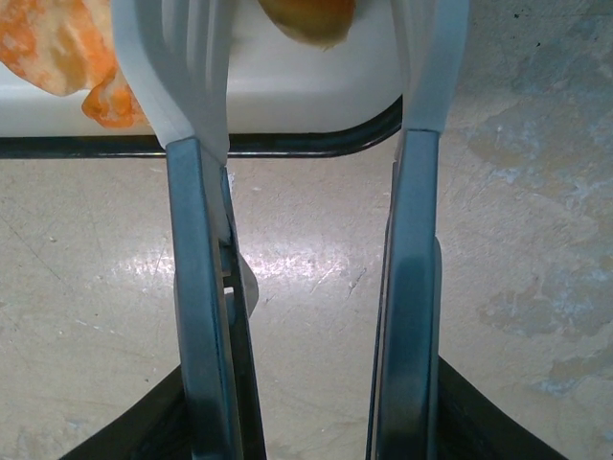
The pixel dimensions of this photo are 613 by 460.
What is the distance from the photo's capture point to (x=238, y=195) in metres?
0.168

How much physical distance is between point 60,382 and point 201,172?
232 millimetres

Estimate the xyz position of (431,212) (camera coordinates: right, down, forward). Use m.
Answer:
(0.022, -0.003, 0.065)

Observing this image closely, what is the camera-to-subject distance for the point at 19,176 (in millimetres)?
176

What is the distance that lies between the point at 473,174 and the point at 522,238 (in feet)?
0.124

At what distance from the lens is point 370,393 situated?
20.8 cm

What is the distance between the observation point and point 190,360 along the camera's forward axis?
66mm

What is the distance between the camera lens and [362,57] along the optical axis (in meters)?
0.134

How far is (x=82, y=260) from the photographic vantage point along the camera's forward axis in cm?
19.1

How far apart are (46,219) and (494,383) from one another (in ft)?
0.800

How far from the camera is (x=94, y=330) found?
0.210 m

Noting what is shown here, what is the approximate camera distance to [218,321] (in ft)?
0.221

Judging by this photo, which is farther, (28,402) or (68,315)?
(28,402)

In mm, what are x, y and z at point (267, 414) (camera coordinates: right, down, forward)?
(-23, 111, 222)

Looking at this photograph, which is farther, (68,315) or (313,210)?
(68,315)

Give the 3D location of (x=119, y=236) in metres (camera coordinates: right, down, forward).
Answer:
(-0.092, 0.004, 0.183)

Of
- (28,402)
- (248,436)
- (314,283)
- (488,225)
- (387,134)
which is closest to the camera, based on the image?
(248,436)

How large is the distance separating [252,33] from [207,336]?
0.379 ft

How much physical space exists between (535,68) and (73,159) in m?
0.196

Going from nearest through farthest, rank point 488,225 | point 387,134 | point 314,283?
point 387,134, point 488,225, point 314,283

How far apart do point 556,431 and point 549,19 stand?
0.207 meters

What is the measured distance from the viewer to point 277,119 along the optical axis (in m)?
0.148

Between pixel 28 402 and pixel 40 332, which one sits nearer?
pixel 40 332
